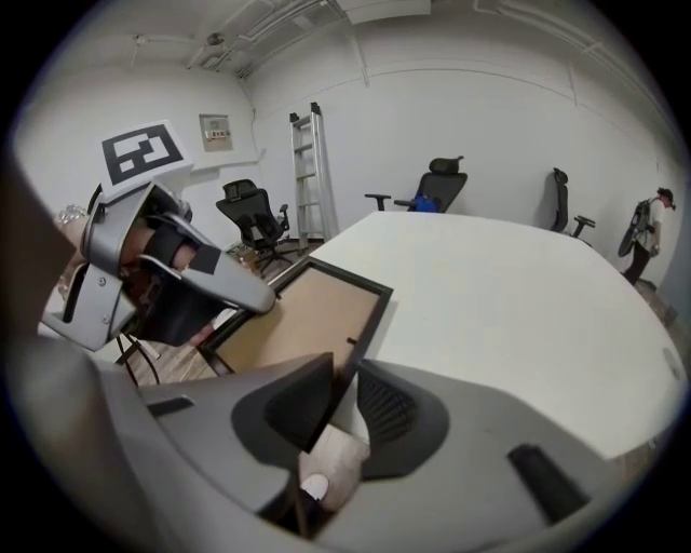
Estimate the depth separation of pixel x=436, y=160 relative to pixel x=449, y=295. Report lengths in feet. No need to be exact.
=> roughly 3 feet
Could you estimate how far pixel x=261, y=179 is from the camera? Report lengths in feet. No need to be exact.
=> roughly 8 feet
Estimate how far from the lens pixel x=412, y=147 is. Report lengths in feet. No need to be exact.
=> roughly 5 feet
Report the depth value at pixel x=438, y=142. Report lengths in feet. No need to be exact.
=> roughly 4 feet
